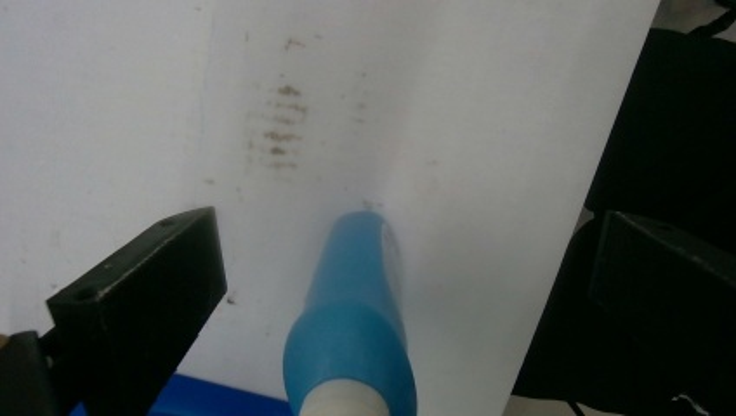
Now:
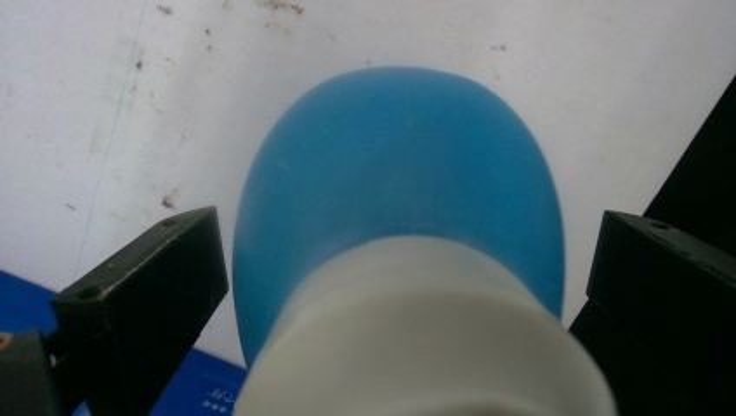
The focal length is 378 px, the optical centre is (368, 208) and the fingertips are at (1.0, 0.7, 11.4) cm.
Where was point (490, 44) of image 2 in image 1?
[424, 160]
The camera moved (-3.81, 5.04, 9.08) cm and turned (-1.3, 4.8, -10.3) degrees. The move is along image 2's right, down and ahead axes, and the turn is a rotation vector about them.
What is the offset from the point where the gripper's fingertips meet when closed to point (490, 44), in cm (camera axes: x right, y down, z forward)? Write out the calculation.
Same point in image 1: (424, 160)
Lens distortion: small
Corrected for the turn = (424, 160) rotated by (1.3, -4.8, 10.3) degrees = (401, 160)
Disparity in y = 160 − 44 = 116 px
Pixels from centre = 160 − 208 = -48 px
Depth = (focal length × move down − pixels from centre × move ahead) ÷ disparity = (378 × 5.04 − (-48) × 9.08) ÷ 116 = (1905.12 − (-435.84)) ÷ 116 = 2340.96 ÷ 116 = 20.2 cm
Right of the camera = (x − centre x) × depth ÷ focal length = (490 − 368) × 20.2 ÷ 378 = 6.5 cm
Down from the camera = (y − centre y) × depth ÷ focal length = (44 − 208) × 20.2 ÷ 378 = -8.8 cm
From the fingertips = (right, down, depth) − fingertips = (6.5, -8.8, 20.2) − (1.0, 0.7, 11.4) = (5.5, -9.5, 8.8) cm
If I closed now, would that point be between the fingertips? no
